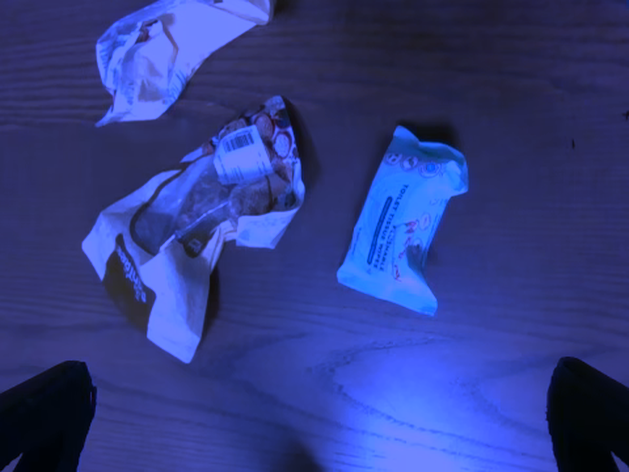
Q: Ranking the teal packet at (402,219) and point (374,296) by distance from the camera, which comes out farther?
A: point (374,296)
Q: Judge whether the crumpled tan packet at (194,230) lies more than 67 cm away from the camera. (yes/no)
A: no
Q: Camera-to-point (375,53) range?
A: roughly 33.3 cm
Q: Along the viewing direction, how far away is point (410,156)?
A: roughly 29.4 cm
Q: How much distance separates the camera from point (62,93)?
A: roughly 38.5 cm
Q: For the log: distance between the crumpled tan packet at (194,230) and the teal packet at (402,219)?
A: roughly 15.6 cm
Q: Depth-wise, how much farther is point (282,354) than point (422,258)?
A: roughly 5.6 cm
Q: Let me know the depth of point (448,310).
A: roughly 32.8 cm
